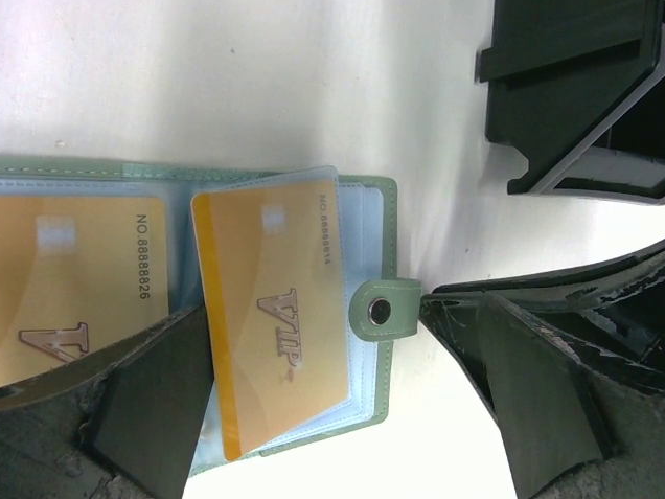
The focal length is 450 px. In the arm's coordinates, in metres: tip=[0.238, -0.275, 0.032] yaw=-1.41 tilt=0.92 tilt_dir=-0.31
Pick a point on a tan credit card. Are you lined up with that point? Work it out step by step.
Tan credit card: at (46, 271)
Going straight down, the gripper lands at: (331, 299)
Gap right in the image ~ -0.084 m
Gap up in the image ~ 0.016 m
Image right, in the arm's axes = (cos(yaw), sin(yaw)) = (cos(-1.41), sin(-1.41)) = (0.160, -0.987)
Image up, in the arm's axes = (-sin(yaw), cos(yaw)) = (0.987, 0.160)
Move = gap right * image right + gap up * image up = -0.084 * (0.160, -0.987) + 0.016 * (0.987, 0.160) = (0.002, 0.085) m
Goal = tip + move = (0.238, -0.275) + (0.002, 0.085) = (0.240, -0.190) m
Length of the move = sqrt(0.002**2 + 0.085**2) = 0.085 m
Lined up (within 0.02 m)? 0.085 >= 0.02, so no
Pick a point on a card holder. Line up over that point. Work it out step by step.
Card holder: at (3, 175)
Going straight down, the gripper lands at: (331, 299)
Gap right in the image ~ -0.093 m
Gap up in the image ~ 0.041 m
Image right, in the arm's axes = (cos(yaw), sin(yaw)) = (cos(-1.41), sin(-1.41)) = (0.160, -0.987)
Image up, in the arm's axes = (-sin(yaw), cos(yaw)) = (0.987, 0.160)
Move = gap right * image right + gap up * image up = -0.093 * (0.160, -0.987) + 0.041 * (0.987, 0.160) = (0.026, 0.098) m
Goal = tip + move = (0.238, -0.275) + (0.026, 0.098) = (0.264, -0.177) m
Length of the move = sqrt(0.026**2 + 0.098**2) = 0.101 m
Lined up to begin with (within 0.02 m)? 0.101 >= 0.02, so no
